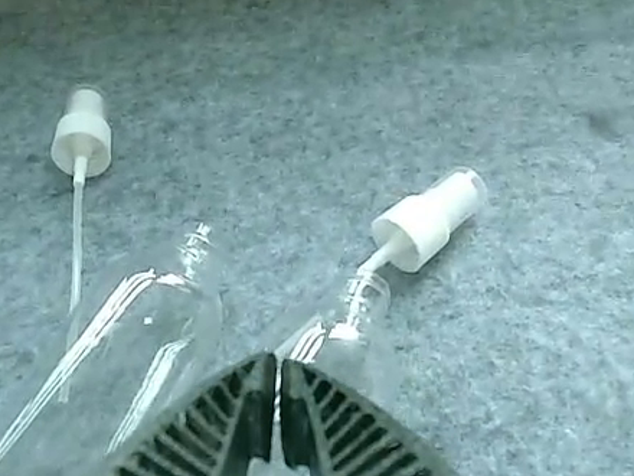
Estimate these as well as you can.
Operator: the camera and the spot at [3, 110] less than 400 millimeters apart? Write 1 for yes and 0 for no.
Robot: 1
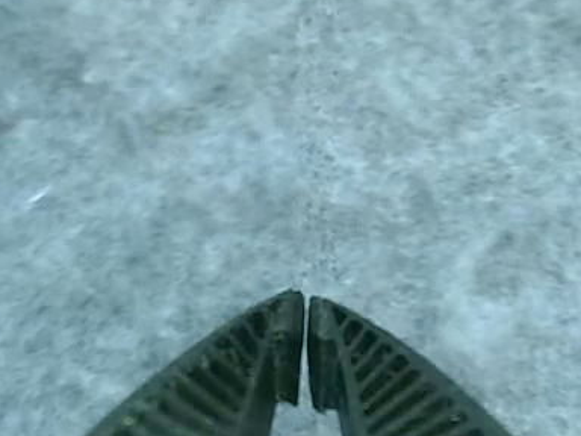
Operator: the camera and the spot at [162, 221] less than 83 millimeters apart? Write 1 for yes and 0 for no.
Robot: 0
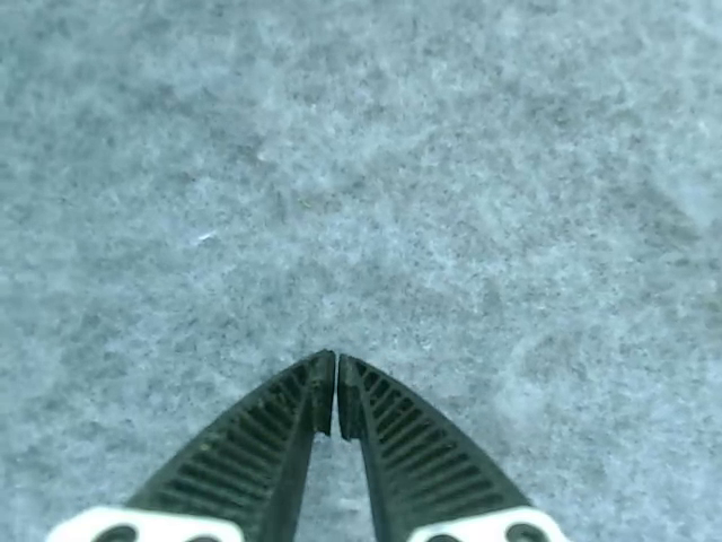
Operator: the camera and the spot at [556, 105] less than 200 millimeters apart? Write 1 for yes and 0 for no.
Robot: 1
